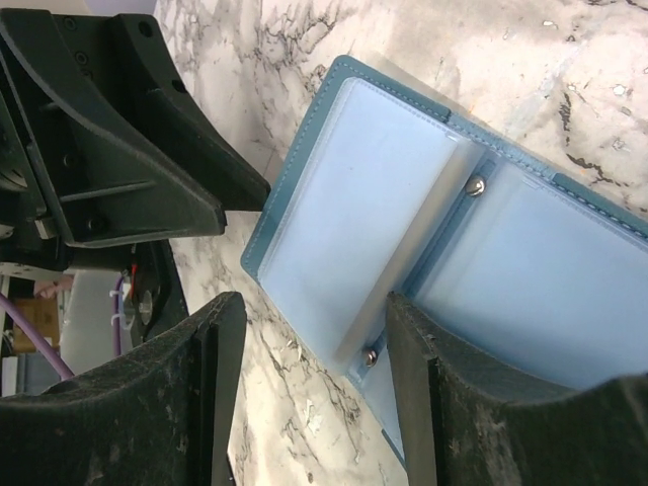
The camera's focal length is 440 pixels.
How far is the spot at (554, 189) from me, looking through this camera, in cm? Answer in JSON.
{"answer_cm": 11.0}

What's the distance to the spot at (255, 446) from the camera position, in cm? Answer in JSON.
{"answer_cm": 23.2}

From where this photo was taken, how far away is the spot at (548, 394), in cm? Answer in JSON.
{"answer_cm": 6.3}

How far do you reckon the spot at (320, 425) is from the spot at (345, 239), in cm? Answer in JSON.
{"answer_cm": 8.7}

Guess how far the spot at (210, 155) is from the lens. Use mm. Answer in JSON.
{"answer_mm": 204}

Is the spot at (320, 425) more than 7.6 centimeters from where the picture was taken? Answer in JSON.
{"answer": true}

